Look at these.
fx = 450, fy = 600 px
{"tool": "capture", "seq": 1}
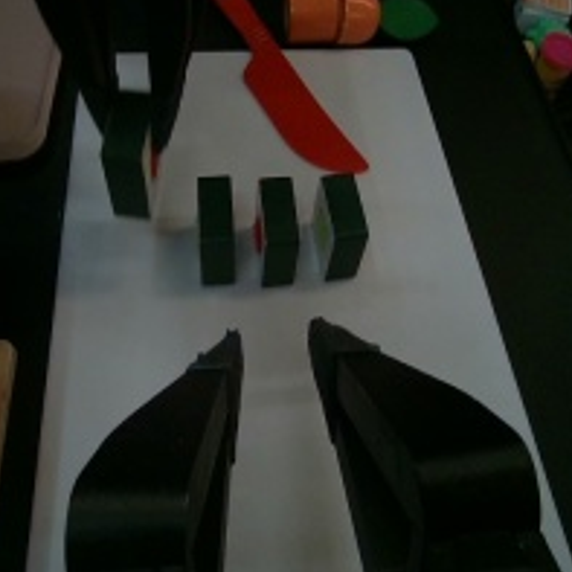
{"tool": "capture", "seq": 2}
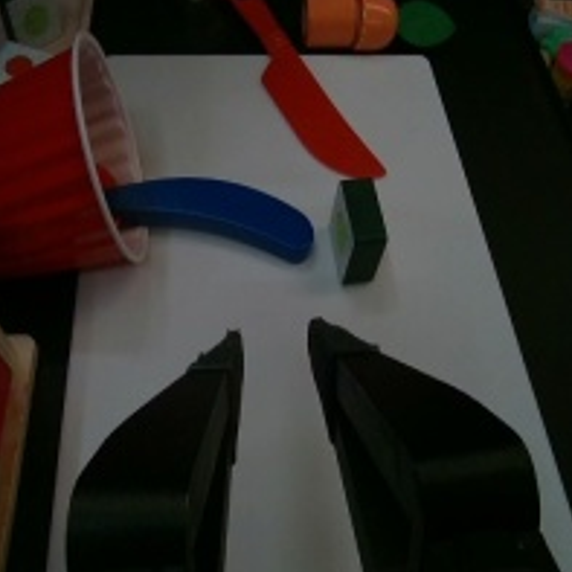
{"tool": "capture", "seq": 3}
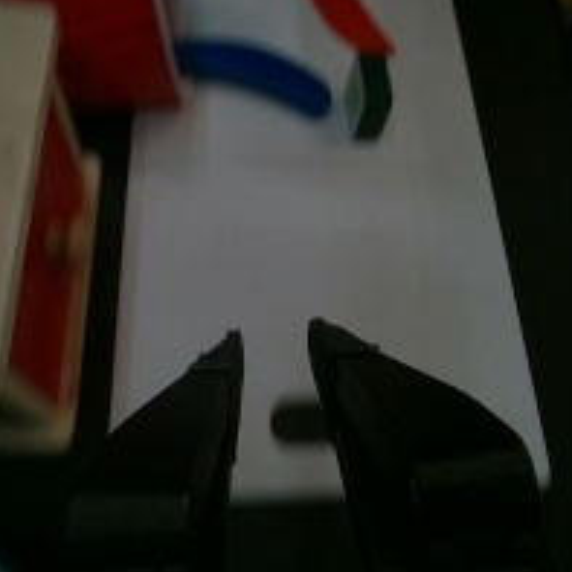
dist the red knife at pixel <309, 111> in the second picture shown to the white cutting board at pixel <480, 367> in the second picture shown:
16.7 cm.
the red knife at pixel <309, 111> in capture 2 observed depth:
31.3 cm.
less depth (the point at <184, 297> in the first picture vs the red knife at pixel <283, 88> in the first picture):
The point at <184, 297> in the first picture.
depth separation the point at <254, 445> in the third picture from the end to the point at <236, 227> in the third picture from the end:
5.0 cm.
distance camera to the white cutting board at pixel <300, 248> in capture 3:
28.7 cm.
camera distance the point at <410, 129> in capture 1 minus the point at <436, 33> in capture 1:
-5.0 cm.
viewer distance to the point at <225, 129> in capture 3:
31.6 cm.
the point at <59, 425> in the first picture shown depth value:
21.4 cm.
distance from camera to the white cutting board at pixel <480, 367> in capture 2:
24.8 cm.
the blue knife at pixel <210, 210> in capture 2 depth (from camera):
25.0 cm.
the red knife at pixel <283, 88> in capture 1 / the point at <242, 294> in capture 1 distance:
12.9 cm.
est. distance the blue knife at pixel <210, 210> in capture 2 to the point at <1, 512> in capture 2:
14.8 cm.
